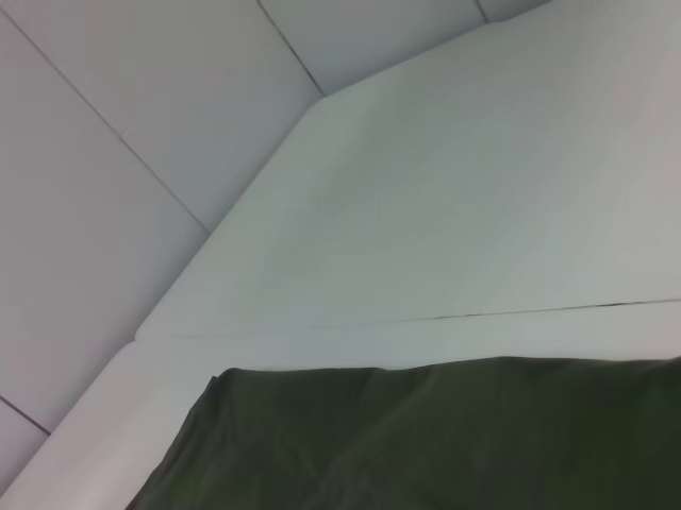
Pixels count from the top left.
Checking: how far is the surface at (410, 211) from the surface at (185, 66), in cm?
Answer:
Roughly 55.1 centimeters
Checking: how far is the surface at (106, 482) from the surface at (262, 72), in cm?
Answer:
Roughly 74.7 centimeters
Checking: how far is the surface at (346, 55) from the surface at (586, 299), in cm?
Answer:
Roughly 80.6 centimeters
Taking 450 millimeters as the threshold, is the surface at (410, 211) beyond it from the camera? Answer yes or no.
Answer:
Yes
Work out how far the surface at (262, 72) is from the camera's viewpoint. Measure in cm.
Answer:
Roughly 115.4 centimeters
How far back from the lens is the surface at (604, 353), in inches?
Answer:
Roughly 15.9 inches
